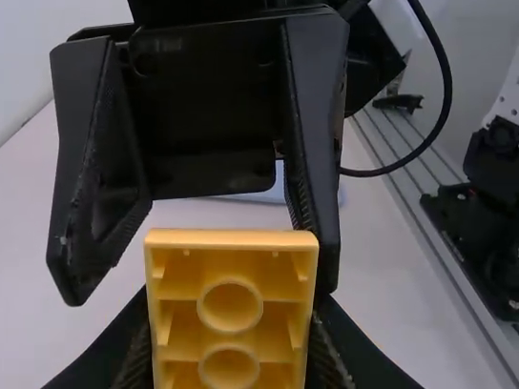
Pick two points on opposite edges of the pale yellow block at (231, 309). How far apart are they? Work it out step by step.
Real size ≈ 3.2 cm
Opposite edges: (149, 309), (311, 309)
Size in pixels = 311 − 149 = 162 px
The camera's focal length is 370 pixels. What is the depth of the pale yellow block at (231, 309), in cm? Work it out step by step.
Distance from the camera = focal length × real size / size in pixels = 370 × 3.2 / 162 = 7.3 cm
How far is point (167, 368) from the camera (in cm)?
7.9
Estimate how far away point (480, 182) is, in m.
0.394
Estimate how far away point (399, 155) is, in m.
0.665
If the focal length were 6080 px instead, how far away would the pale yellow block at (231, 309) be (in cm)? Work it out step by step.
Distance from the camera = focal length × real size / size in pixels = 6080 × 3.2 / 162 = 120.1 cm
